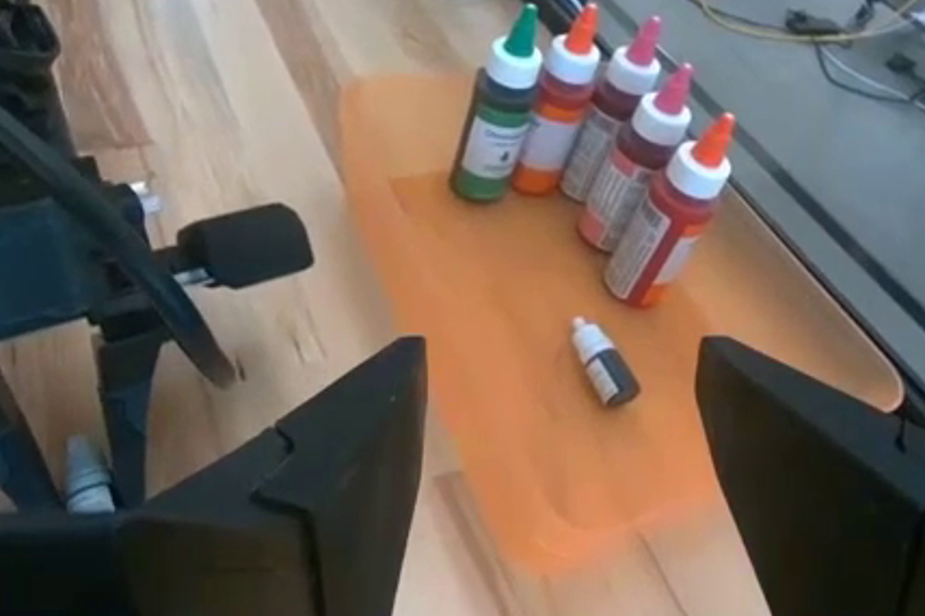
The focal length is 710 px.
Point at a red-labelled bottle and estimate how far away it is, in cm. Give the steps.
Location: (671, 219)
Opposite edges: (648, 192), (707, 224)
Span in pixels = √((707 − 648)² + (224 − 192)²) = 67 px
Real span ≈ 3.3 cm
Depth = focal length × real span / span in pixels = 710 × 3.3 / 67 = 35.0 cm
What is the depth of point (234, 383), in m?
0.303
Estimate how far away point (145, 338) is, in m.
0.234
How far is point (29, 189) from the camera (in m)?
0.182
